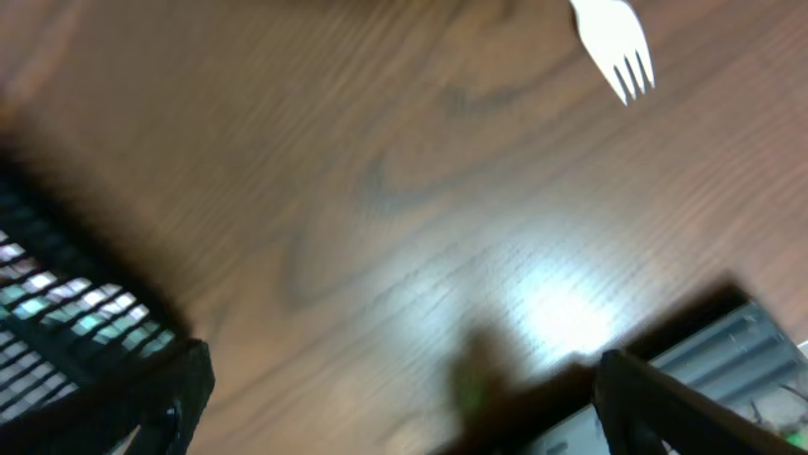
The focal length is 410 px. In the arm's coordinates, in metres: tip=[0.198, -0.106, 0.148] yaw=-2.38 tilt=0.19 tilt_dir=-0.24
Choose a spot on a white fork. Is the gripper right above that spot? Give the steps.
White fork: at (610, 29)
Going straight down, the gripper lands at: (429, 210)
Offset right in the picture ≈ 0.092 m
Offset up in the picture ≈ 0.099 m
Picture right, in the arm's axes = (cos(yaw), sin(yaw)) = (cos(-2.38), sin(-2.38)) = (-0.724, -0.690)
Picture up, in the arm's axes = (-sin(yaw), cos(yaw)) = (0.690, -0.724)
Move = offset right × picture right + offset up × picture up = 0.092 × (-0.724, -0.690) + 0.099 × (0.690, -0.724) = (0.002, -0.135) m
Goal = tip + move = (0.198, -0.106) + (0.002, -0.135) = (0.200, -0.241) m
Length of the move = √(0.002² + (-0.135)²) = 0.135 m
Lined up (within 0.02 m)? 0.135 ≥ 0.02, so no
